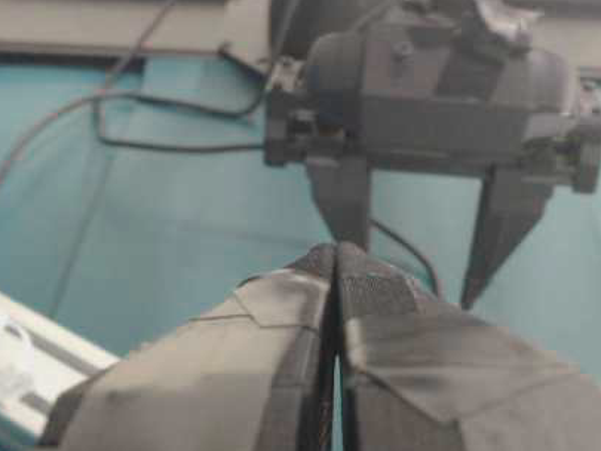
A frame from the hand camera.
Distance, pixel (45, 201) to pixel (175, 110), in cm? Around 13.7 cm, point to point.
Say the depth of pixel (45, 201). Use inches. About 25.0 in from the camera.
